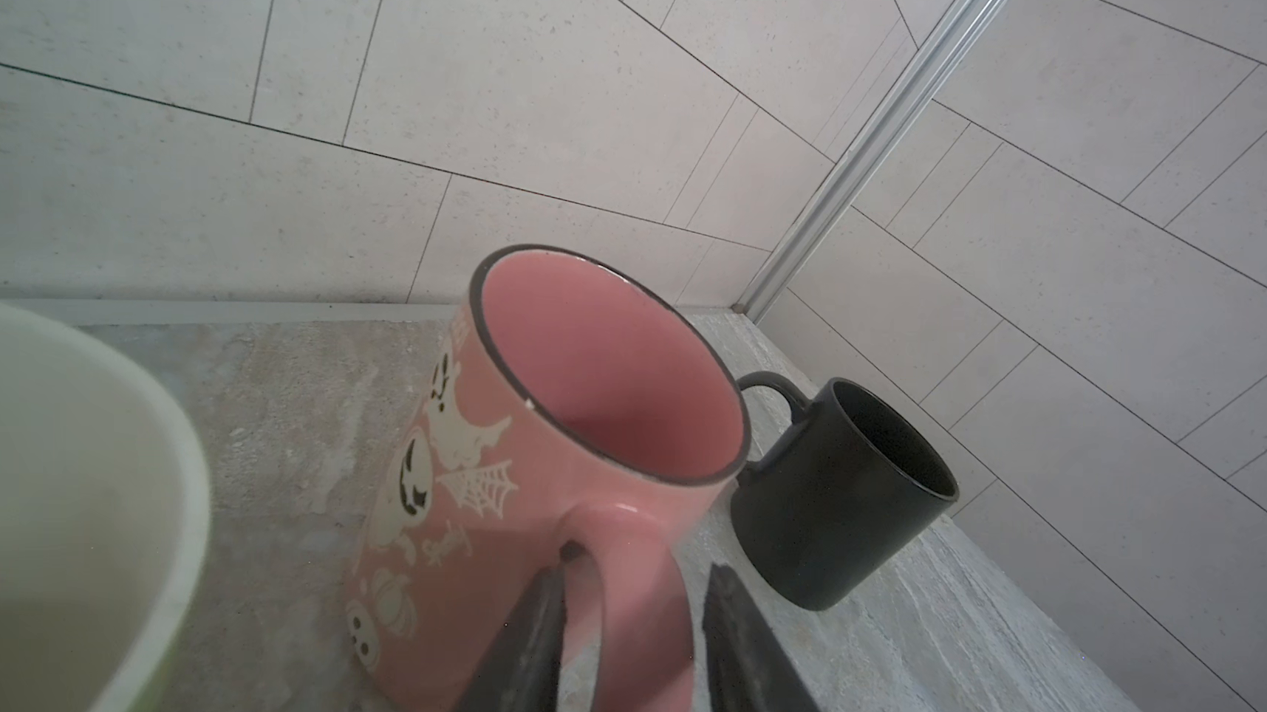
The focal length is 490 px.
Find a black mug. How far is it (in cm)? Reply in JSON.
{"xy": [852, 483], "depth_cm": 24.9}
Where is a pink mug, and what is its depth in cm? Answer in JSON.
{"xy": [536, 405], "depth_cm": 10.1}
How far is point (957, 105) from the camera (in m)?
0.546
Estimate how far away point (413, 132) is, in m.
0.263
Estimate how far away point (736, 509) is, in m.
0.300
